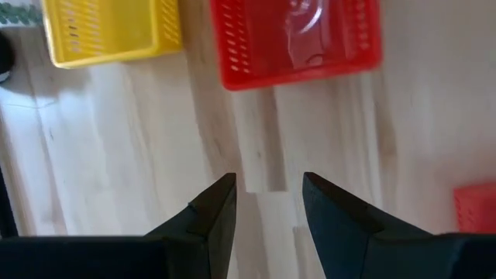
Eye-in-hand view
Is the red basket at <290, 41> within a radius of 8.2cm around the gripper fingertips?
no
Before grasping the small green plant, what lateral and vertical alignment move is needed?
27.6cm to the left, 9.6cm up
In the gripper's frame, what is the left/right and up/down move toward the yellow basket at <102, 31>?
17.4cm to the left, 7.6cm up
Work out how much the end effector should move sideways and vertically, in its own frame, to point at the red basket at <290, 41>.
2.7cm to the right, 6.4cm up
